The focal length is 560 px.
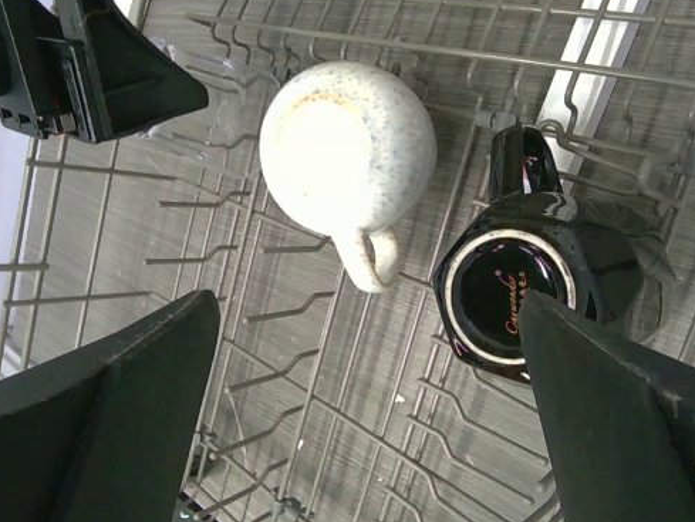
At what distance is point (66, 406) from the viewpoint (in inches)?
3.20

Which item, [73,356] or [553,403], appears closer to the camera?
[73,356]

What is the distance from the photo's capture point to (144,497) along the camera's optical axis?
108 millimetres

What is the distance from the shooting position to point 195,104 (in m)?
0.338

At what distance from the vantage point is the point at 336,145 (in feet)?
0.897

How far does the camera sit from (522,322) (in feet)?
0.491

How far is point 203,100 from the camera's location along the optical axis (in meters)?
0.342

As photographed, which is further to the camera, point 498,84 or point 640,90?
point 498,84

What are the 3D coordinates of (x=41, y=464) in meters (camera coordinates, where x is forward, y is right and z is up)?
(0.076, -0.040, -0.027)

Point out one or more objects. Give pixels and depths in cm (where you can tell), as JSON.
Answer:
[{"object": "white mug", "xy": [347, 145], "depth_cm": 27.2}, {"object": "black mug", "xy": [525, 288]}]

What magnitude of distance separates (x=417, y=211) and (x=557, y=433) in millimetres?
279

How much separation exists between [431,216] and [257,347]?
7.90 inches

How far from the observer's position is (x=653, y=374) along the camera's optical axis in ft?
0.283

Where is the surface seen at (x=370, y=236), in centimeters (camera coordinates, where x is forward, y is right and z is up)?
(30.9, 1.3, 1.4)

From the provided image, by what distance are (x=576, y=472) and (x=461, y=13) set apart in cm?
33.1

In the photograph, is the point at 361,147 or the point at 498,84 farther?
the point at 498,84

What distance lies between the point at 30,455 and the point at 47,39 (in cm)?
25.8

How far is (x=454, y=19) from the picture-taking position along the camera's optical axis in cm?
36.9
